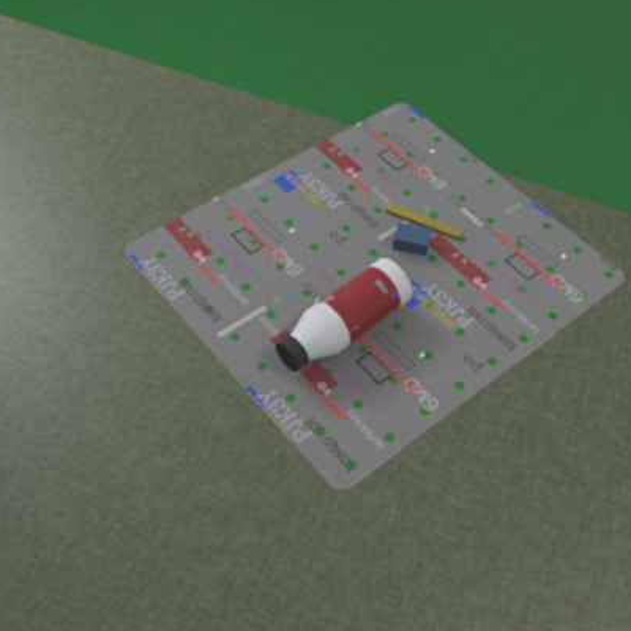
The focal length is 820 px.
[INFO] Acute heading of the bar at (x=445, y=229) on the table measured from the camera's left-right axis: 28°
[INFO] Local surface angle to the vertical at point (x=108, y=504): 90°
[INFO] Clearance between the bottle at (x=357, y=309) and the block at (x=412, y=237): 5 cm
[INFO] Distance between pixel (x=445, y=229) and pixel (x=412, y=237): 4 cm
